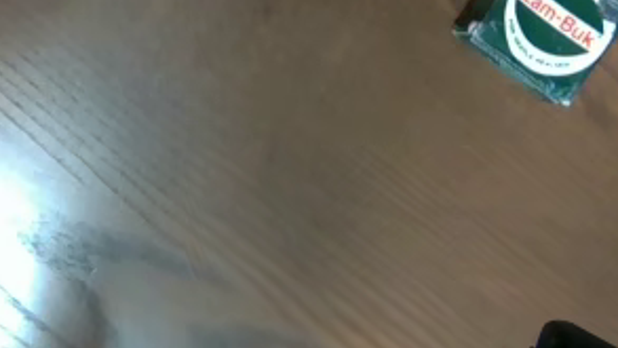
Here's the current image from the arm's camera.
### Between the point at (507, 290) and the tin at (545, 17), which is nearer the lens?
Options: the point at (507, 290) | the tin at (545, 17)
the tin at (545, 17)

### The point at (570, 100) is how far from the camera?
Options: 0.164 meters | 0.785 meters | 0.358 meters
0.358 meters

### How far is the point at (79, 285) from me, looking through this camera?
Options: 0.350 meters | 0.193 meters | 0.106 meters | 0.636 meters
0.350 meters

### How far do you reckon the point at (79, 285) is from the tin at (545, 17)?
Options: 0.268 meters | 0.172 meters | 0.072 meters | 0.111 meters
0.268 meters

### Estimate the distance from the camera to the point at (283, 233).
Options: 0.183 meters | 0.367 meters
0.367 meters

